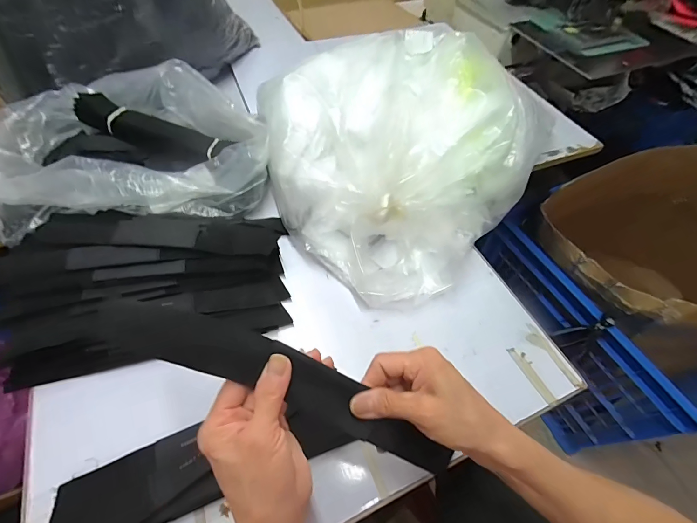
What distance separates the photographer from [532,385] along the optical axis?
0.420m

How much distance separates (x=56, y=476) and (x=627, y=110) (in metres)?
1.872

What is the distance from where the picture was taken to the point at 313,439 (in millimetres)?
274

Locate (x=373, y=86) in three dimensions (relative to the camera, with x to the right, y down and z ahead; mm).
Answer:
(33, -231, 450)

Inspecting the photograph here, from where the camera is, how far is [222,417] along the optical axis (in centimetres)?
24.2

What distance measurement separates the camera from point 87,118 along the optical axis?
1.851 ft

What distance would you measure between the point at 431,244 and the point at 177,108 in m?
0.474

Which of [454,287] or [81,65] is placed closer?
[454,287]

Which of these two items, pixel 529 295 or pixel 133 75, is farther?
pixel 529 295

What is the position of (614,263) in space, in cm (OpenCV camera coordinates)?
(110.6, 0.9, 142.4)

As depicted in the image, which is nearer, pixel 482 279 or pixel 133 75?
pixel 482 279

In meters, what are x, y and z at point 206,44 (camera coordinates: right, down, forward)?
(-0.279, -0.428, 0.673)

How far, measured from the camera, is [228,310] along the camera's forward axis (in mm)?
455

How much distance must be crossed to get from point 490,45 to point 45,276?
1019mm

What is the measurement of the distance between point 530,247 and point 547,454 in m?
0.724

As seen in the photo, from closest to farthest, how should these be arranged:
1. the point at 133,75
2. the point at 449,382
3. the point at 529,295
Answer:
the point at 449,382
the point at 133,75
the point at 529,295

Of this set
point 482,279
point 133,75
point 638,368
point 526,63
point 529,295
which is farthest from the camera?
point 529,295

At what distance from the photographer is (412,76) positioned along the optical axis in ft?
1.510

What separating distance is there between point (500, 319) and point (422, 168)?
229 mm

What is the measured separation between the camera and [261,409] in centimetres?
24.0

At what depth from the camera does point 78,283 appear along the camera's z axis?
409 millimetres

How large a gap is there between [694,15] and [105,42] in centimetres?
161.1

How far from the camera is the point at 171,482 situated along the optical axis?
34.5 centimetres
